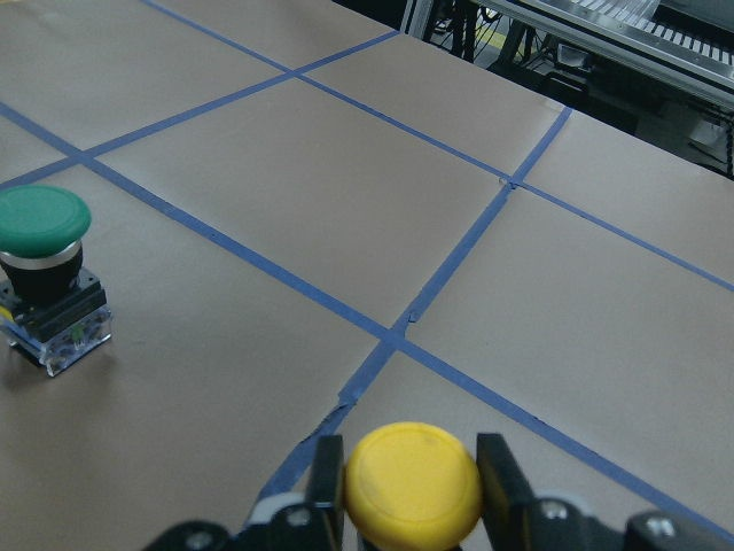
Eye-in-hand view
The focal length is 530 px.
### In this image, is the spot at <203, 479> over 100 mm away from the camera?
yes

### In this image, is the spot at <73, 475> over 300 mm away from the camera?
no

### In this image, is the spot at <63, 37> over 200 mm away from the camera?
yes

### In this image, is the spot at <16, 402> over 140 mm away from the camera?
yes

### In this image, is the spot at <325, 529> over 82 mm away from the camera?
yes

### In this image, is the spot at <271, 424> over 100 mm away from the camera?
yes

